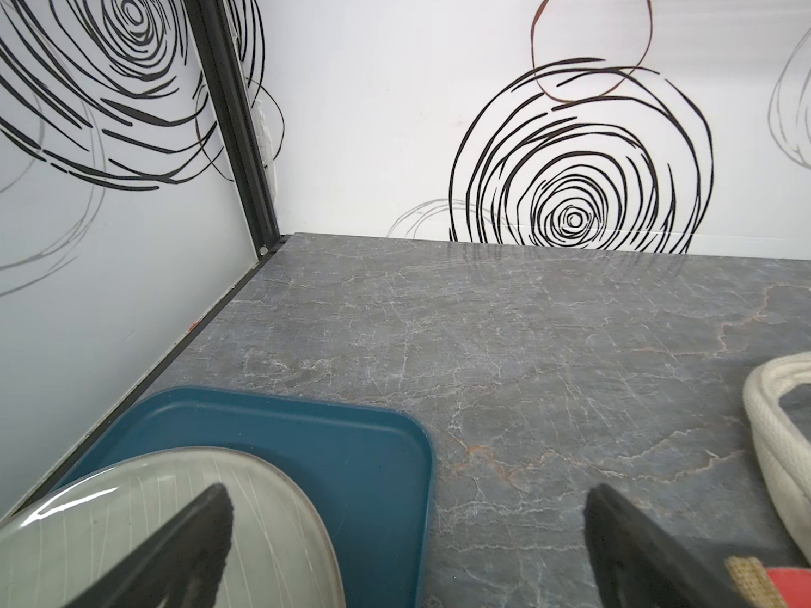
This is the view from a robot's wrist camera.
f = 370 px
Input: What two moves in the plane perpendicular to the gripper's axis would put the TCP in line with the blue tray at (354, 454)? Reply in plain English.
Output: It's 3.7 cm to the left and 10.9 cm down in the gripper's frame.
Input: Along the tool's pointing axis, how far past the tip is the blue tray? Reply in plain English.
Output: Around 10.4 cm forward.
